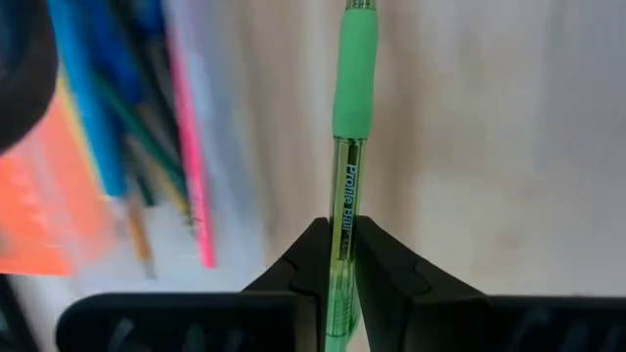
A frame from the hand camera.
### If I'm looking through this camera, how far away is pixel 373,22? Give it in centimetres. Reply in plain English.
The estimated depth of pixel 373,22 from the camera is 8.5 centimetres.

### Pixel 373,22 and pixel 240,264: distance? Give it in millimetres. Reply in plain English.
Straight-line distance, pixel 373,22 to pixel 240,264: 158 millimetres.

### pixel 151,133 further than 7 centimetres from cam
Yes.

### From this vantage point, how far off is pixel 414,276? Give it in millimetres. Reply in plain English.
Pixel 414,276 sits 65 millimetres from the camera.

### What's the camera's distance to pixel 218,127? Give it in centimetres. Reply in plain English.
Pixel 218,127 lies at roughly 16.8 centimetres from the camera.

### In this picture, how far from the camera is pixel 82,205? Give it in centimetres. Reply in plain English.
Pixel 82,205 is at a depth of 20.0 centimetres.

